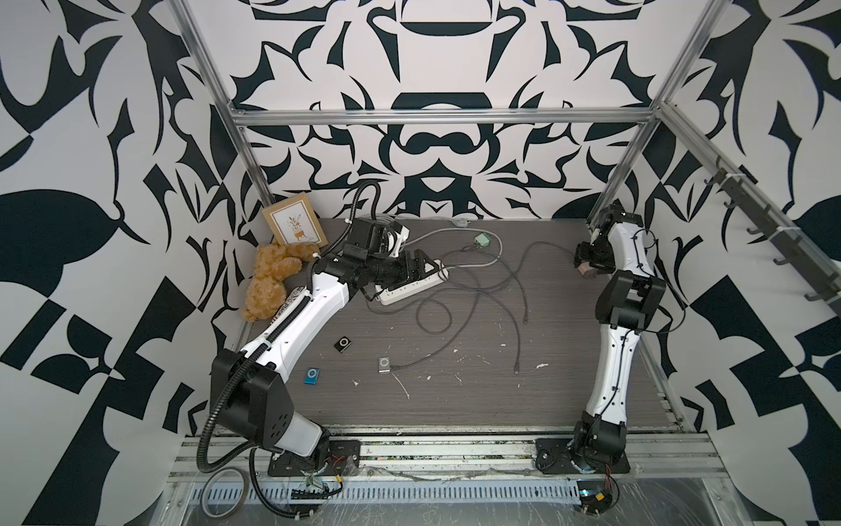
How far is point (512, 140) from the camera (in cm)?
102.1
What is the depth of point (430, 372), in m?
0.882
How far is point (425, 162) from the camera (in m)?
1.080
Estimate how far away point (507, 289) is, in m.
1.039
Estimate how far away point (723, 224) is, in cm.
74.3
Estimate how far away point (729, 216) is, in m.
0.728
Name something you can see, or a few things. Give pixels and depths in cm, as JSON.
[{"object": "dark usb cable yellow charger", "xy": [481, 291], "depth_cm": 103.0}, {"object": "tan teddy bear", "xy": [274, 263], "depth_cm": 98.8}, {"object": "black mp3 player", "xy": [343, 343], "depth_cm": 91.8}, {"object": "blue mp3 player", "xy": [312, 374], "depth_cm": 86.7}, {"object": "framed plant picture", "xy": [293, 220], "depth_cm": 107.0}]
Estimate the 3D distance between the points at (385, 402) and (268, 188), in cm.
79.9
